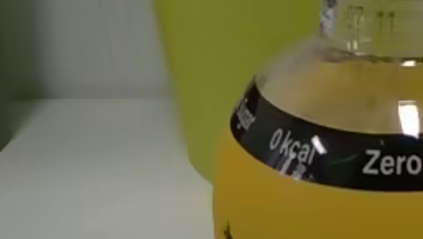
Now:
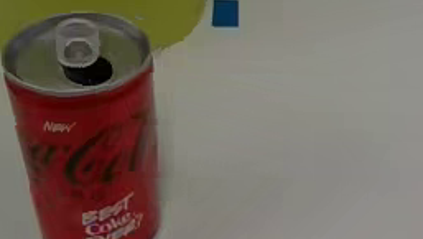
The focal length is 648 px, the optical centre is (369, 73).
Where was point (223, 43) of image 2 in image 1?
out of view
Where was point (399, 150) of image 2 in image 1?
out of view
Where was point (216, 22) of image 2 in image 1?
out of view
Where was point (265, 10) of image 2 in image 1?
out of view
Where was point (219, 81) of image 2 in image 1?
out of view
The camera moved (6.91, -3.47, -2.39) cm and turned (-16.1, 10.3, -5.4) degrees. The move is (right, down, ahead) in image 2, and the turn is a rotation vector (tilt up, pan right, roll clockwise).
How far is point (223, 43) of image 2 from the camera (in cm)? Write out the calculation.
In image 1: out of view, so can't triangulate
Depth by eye ≈ 43.7 cm
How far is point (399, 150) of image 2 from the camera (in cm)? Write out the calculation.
In image 1: out of view, so can't triangulate
Depth by eye ≈ 37.8 cm
